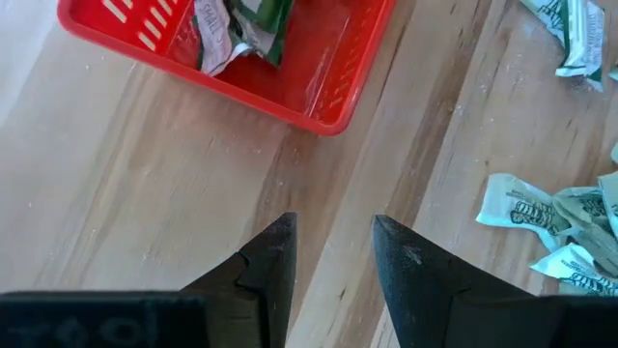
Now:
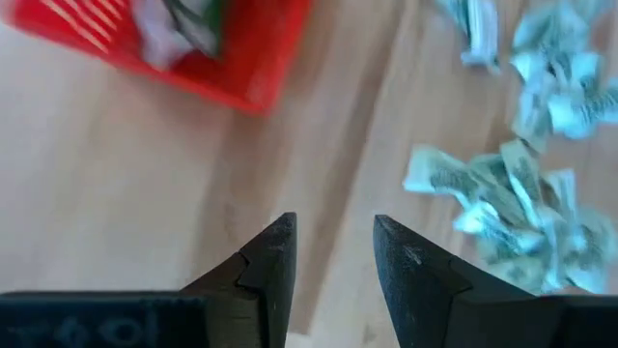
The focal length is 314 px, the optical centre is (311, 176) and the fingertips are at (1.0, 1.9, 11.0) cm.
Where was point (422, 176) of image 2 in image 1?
[499, 209]
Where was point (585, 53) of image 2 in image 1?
out of view
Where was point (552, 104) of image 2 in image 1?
out of view
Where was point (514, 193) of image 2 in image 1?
[612, 235]
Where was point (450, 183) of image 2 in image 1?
[531, 218]
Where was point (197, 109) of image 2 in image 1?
[253, 120]
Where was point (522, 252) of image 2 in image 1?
out of view
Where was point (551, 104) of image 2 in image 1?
out of view
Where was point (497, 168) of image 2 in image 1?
[592, 204]
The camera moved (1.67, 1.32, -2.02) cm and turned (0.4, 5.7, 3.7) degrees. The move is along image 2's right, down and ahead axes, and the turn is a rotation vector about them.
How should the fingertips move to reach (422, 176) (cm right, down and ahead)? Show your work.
Same point in image 1: (499, 209)
Lens distortion: small
Corrected for the turn = (499, 209) rotated by (-0.4, -5.7, -3.7) degrees = (461, 199)
Disparity in x = 461 - 422 = 39 px
Pixels from centre = 461 - 311 = 150 px
Depth = (focal length * move right - pixels from centre * move ahead) / disparity = (314 * 1.67 - 150 * (-2.02)) / 39 = (524.38 - (-303)) / 39 = 827.38 / 39 = 21.2 cm
Right of the camera = (x - centre x) * depth / focal length = (422 - 311) * 21.2 / 314 = 7.5 cm
Down from the camera = (y - centre y) * depth / focal length = (176 - 176) * 21.2 / 314 = 0.0 cm
From the fingertips = (right, down, depth) - fingertips = (7.5, 0.0, 21.2) - (1.0, 1.9, 11.0) = (6.5, -1.9, 10.2) cm
Between the fingers? no
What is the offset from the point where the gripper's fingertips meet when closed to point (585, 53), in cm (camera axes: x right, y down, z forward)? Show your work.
Same point in image 1: out of view, so can't triangulate
Depth: about 23.0 cm
Right of the camera: about 20.4 cm
Down from the camera: about -9.2 cm
From the fingertips = (right, down, depth) - fingertips = (20.4, -9.2, 23.0) - (1.0, 1.9, 11.0) = (19.4, -11.1, 12.0) cm
Between the fingers? no
